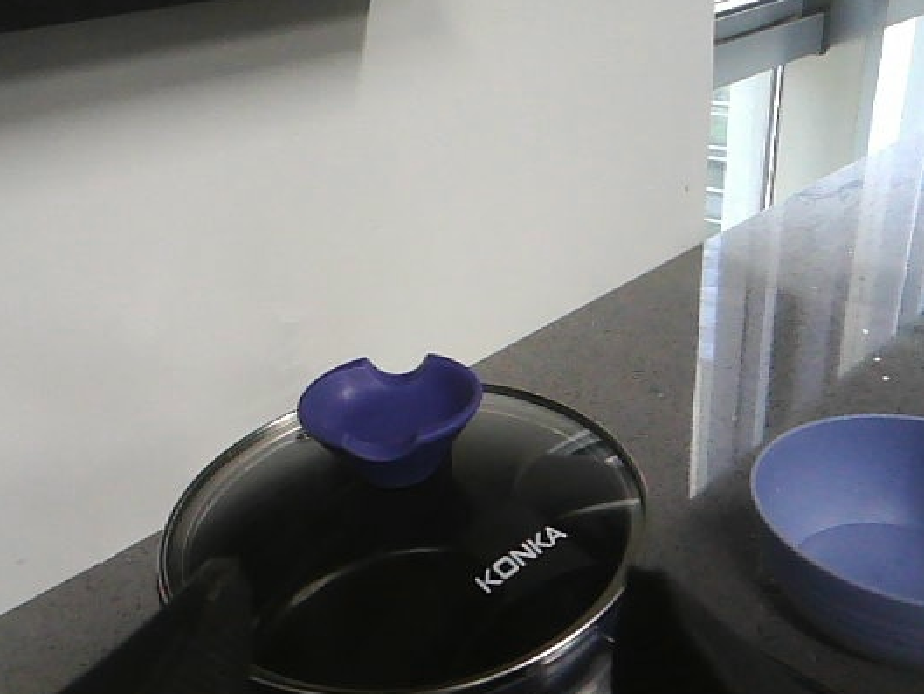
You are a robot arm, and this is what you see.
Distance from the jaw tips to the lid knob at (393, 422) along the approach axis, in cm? 16.8 centimeters
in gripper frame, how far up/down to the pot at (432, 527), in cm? down: 6.7 centimeters
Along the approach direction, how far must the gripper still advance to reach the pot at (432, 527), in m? 0.140 meters
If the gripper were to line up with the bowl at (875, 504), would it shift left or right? right
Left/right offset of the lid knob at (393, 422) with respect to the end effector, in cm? left: 1.3 centimeters
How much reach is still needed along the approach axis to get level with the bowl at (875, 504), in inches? 12.2 inches
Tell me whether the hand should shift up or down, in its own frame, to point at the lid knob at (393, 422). down
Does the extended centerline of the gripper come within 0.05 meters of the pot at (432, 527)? nope
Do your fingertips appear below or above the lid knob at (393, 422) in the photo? below
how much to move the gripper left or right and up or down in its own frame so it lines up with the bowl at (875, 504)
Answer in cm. right: 23.7 centimeters / down: 15.3 centimeters
